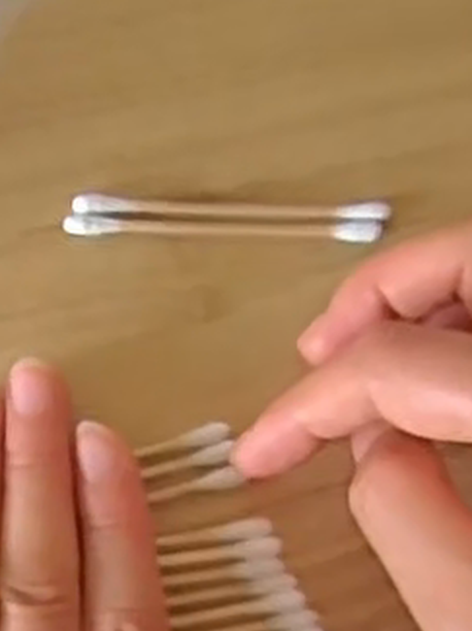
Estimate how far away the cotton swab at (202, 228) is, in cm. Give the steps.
Opposite edges: (61, 226), (382, 234)
Actual size ~ 7.3 cm
Size in the image = sqrt((382 - 61)**2 + (234 - 226)**2) = 321 px
Focal length ~ 1270 px
Distance from the camera = focal length * actual size / size in the image = 1270 * 7.3 / 321 = 28.9 cm
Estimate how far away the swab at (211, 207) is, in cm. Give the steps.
Opposite edges: (70, 203), (390, 213)
Actual size ~ 7.3 cm
Size in the image = sqrt((390 - 70)**2 + (213 - 203)**2) = 320 px
Distance from the camera = focal length * actual size / size in the image = 1270 * 7.3 / 320 = 29.0 cm
